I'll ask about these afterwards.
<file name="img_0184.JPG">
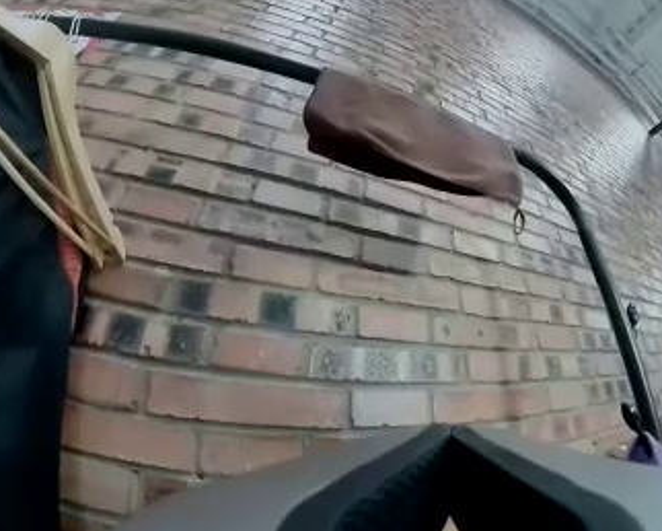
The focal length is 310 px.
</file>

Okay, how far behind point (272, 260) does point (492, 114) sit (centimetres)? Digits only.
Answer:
41
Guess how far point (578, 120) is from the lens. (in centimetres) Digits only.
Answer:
121
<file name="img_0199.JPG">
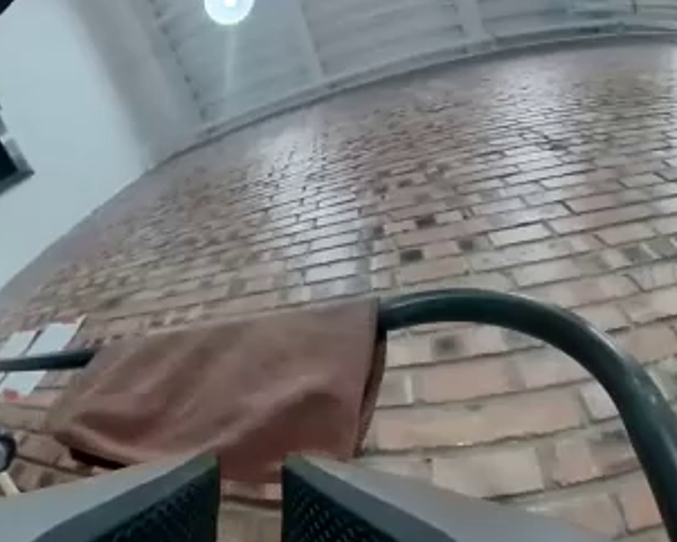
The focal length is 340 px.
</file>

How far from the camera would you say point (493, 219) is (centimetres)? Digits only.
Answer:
71
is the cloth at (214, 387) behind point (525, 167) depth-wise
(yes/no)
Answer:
no
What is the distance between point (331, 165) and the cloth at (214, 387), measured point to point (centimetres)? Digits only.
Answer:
120
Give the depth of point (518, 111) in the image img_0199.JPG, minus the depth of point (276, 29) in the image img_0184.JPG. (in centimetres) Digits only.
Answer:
55
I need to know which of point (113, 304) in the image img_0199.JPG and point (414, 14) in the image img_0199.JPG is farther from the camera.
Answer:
point (414, 14) in the image img_0199.JPG
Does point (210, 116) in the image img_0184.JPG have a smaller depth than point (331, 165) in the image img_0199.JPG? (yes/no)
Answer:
yes
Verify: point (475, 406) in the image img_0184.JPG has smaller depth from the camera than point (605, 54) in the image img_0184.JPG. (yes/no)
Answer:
yes
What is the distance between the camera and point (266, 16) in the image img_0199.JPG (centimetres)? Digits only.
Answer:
345
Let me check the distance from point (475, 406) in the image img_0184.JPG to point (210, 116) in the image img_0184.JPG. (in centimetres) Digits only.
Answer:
67
